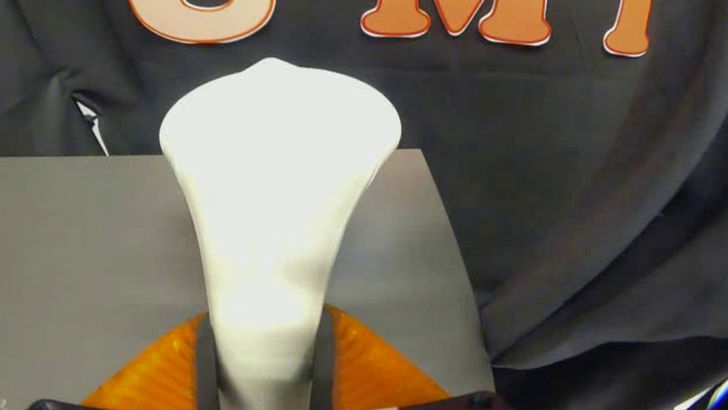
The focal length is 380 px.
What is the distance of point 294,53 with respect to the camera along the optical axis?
678mm

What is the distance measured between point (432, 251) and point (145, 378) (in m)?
0.223

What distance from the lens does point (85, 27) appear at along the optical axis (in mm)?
551

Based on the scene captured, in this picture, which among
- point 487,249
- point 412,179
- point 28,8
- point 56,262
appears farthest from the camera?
point 487,249

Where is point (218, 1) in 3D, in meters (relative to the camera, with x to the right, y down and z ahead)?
(-0.258, -0.443, 0.581)

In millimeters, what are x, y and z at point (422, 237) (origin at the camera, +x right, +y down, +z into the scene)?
(45, 29, 289)

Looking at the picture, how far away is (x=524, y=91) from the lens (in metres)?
0.703

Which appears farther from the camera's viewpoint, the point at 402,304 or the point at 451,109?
the point at 451,109

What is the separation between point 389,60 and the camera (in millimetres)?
676

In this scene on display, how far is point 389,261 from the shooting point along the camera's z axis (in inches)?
10.41

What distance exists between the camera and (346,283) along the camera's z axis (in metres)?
0.245

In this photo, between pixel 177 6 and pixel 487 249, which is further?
pixel 487 249

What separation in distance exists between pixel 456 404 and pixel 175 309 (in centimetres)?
20.1

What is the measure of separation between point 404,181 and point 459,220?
0.694 meters

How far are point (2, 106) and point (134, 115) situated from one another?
0.361 m

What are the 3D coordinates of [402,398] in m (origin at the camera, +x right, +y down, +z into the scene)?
(0.015, 0.061, 0.090)

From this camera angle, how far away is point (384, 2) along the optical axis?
586 mm

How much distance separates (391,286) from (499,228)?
855 mm

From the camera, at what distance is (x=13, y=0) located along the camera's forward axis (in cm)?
39.0

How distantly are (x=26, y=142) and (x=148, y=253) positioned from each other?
67.4 cm

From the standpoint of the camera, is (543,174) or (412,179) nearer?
(412,179)

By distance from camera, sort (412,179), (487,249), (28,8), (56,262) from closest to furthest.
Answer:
(56,262)
(412,179)
(28,8)
(487,249)

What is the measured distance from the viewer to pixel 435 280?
0.840 ft
